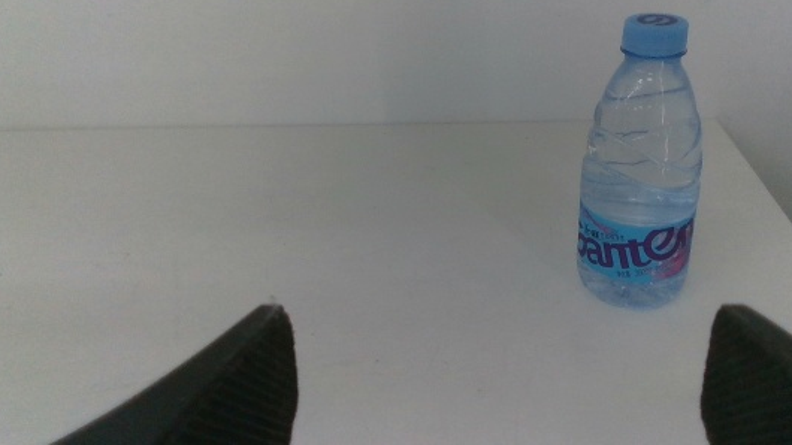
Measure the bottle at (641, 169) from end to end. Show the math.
Actual size ≈ 16.7 cm
Edge pixels: (628, 306), (656, 14)
Size in pixels = √((656 - 628)² + (306 - 14)²) = 293 px
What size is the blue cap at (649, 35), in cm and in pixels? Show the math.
Actual size ≈ 3.1 cm
Edge pixels: (622, 35), (686, 35)
Size in pixels = 686 - 622 = 64 px
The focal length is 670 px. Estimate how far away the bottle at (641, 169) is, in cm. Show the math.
Distance = focal length × actual size / size in pixels = 670 × 16.7 / 293 = 38.2 cm
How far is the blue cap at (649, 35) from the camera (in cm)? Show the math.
Distance = focal length × actual size / size in pixels = 670 × 3.1 / 64 = 32.5 cm
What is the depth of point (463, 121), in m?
0.646
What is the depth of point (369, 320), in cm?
39.6
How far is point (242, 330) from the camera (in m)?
0.104
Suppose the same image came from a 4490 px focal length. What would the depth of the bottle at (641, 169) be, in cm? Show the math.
Distance = focal length × actual size / size in pixels = 4490 × 16.7 / 293 = 255.9 cm
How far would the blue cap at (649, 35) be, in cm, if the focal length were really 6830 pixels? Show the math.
Distance = focal length × actual size / size in pixels = 6830 × 3.1 / 64 = 330.8 cm
